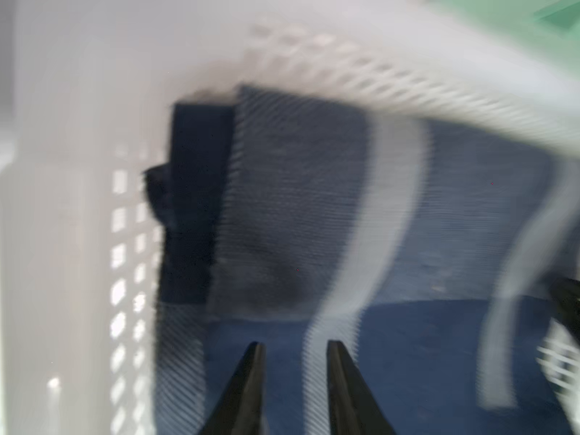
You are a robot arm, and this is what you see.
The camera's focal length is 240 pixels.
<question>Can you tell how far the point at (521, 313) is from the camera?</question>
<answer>0.163 meters</answer>
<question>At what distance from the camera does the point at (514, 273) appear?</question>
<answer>0.154 meters</answer>
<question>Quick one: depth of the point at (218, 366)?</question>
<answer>0.107 meters</answer>
